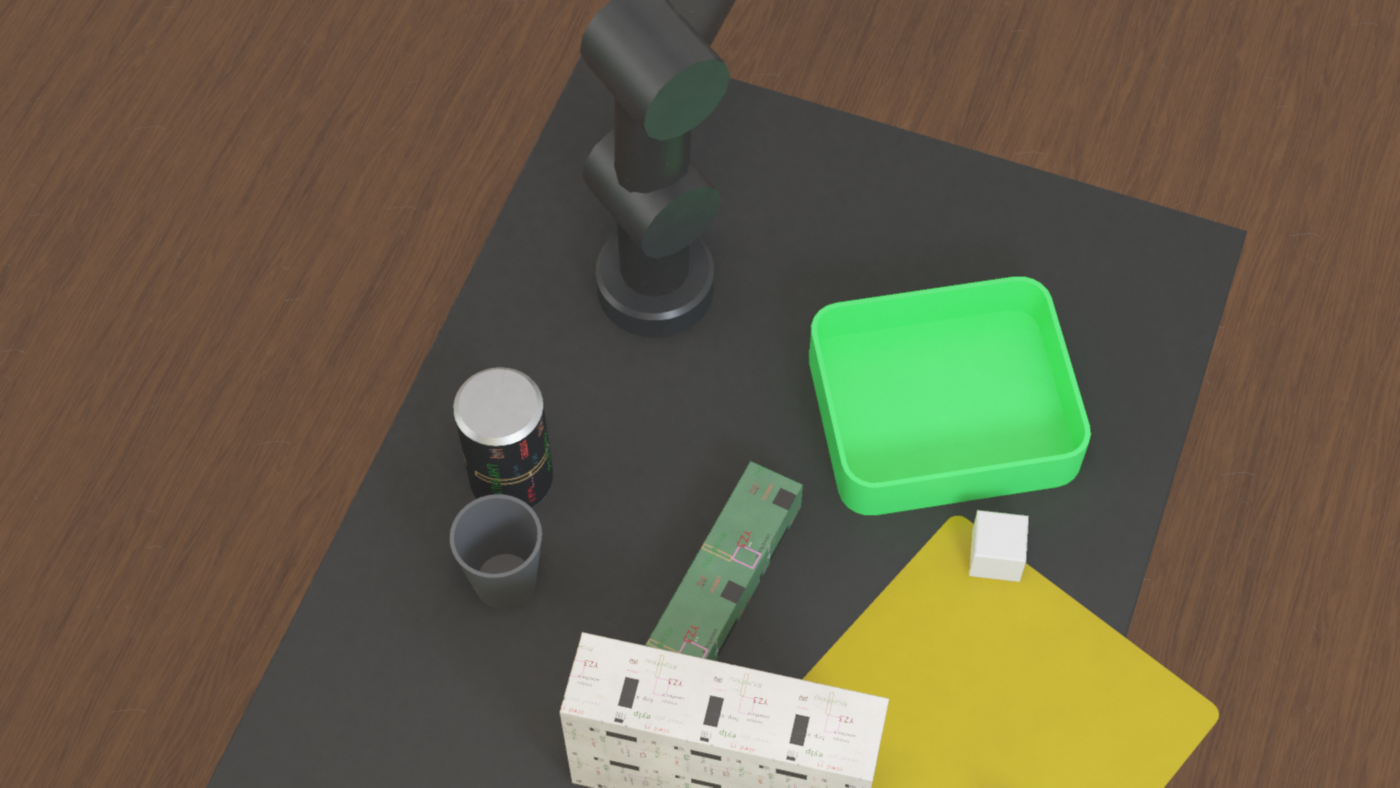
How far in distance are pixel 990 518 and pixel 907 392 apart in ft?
0.48

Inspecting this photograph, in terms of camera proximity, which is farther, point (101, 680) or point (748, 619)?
point (101, 680)

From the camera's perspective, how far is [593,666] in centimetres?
140.6

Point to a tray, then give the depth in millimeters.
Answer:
(947, 395), 1672 millimeters

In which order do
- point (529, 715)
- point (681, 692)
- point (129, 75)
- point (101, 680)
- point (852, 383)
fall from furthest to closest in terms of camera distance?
1. point (129, 75)
2. point (101, 680)
3. point (852, 383)
4. point (529, 715)
5. point (681, 692)

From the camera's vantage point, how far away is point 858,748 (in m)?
1.38

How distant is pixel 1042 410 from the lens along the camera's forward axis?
1.67 meters

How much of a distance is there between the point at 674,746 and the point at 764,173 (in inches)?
22.82

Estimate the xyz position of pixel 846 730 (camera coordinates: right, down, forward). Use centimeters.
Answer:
(9.7, 22.4, 138.3)

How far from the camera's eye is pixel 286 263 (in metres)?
2.59

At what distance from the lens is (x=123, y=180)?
2.65m

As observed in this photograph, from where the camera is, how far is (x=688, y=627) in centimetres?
153.5

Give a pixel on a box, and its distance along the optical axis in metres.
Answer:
(710,724), 1.385 metres

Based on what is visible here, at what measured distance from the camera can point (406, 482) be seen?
164.0cm

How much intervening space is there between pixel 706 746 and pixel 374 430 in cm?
117.3

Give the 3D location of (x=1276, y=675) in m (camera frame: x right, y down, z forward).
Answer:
(0.642, 0.313, 2.315)

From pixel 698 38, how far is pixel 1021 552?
17.89 inches

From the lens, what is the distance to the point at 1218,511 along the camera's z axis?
2415 mm
